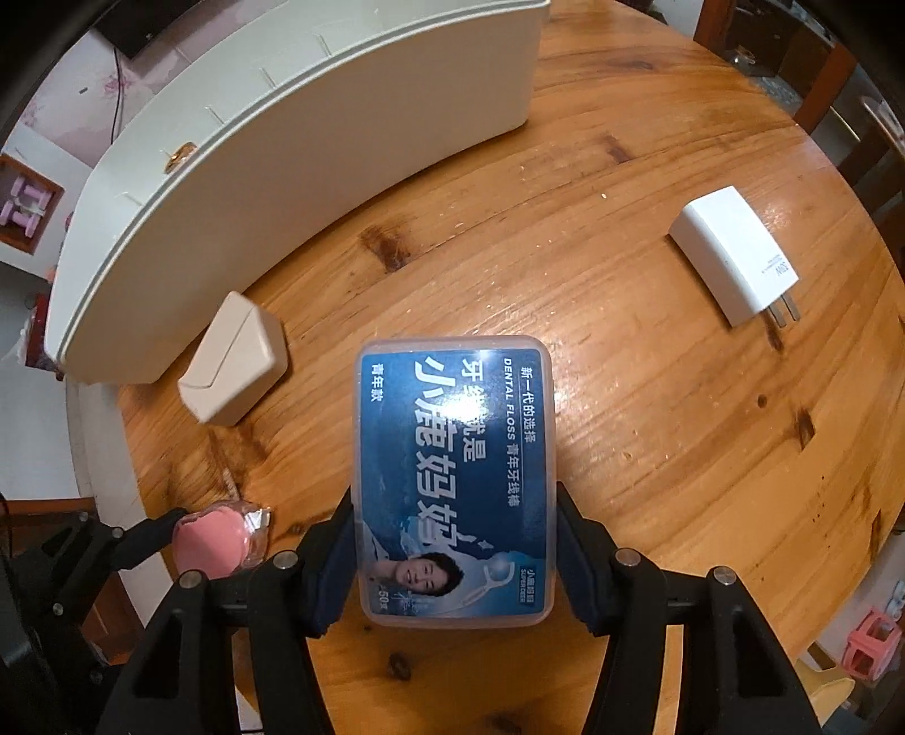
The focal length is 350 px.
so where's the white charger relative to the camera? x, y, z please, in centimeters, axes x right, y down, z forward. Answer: 9.2, -5.5, 8.5
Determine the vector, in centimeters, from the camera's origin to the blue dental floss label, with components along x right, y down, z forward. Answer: -0.1, 2.1, 7.8
